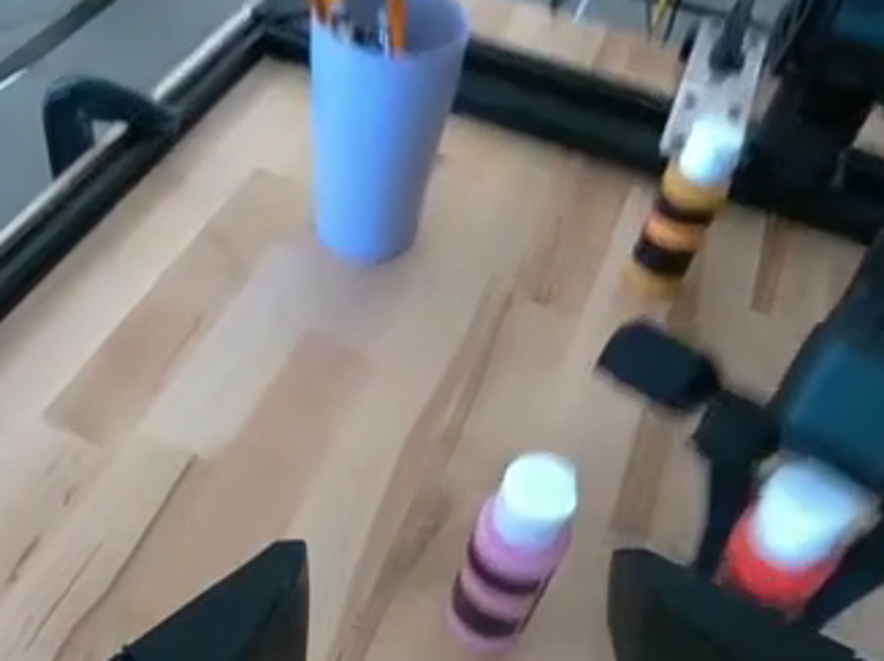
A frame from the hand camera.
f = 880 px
If the white cap near (540,486) is handed over to where the cup sits, which way does it travel in the image, left or right?
Answer: Left.
Suppose a toss meant for the orange-banded bottle near (703,166) hit the white cap near (540,486) instead. Did it go wide to the right or left of the target, as seen by the camera?
Answer: Left.
Towing the pink bottle near (521,537) and the orange-banded bottle near (703,166) away from the lens together, is the orange-banded bottle near (703,166) the trailing one?
Answer: No.
If x runs from the photo's left edge rightward, is the orange-banded bottle near (703,166)'s x minus the pink bottle near (521,537)'s x negative?
Answer: No.
Should the photographer's focus distance for the orange-banded bottle near (703,166) be set nearer or farther compared with that for the pink bottle near (521,537)?
Answer: Farther.
After swapping the pink bottle near (521,537) with the cup, is the cup on the right or left side of the pink bottle near (521,537), as seen by the camera?
Answer: Right.
